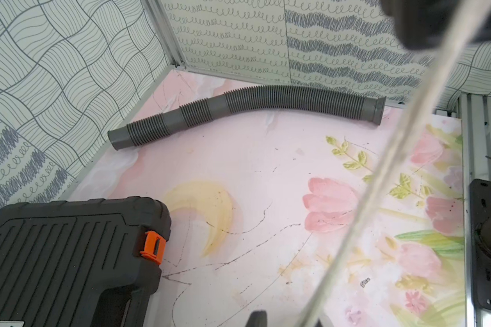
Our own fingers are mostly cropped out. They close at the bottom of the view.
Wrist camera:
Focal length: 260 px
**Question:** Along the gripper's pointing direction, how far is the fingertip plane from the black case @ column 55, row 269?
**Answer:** 8.2 inches

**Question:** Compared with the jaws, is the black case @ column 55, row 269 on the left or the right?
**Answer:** left

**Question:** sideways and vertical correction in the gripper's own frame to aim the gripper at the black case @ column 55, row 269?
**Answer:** 12.4 inches left, then 7.2 inches down

